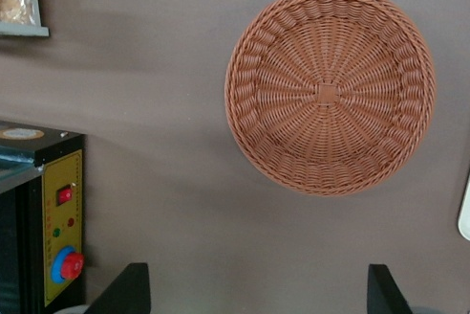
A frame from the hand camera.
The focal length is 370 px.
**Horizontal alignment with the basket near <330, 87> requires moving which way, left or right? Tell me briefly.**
Compared with the jaws, the basket near <330, 87> is off to the right.

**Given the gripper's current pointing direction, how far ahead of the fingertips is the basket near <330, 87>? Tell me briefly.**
Looking down the gripper's axis, the fingertips are behind the basket near <330, 87> by 40.8 centimeters.

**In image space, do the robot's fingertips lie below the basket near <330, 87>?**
Yes.

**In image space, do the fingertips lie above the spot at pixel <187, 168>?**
No.

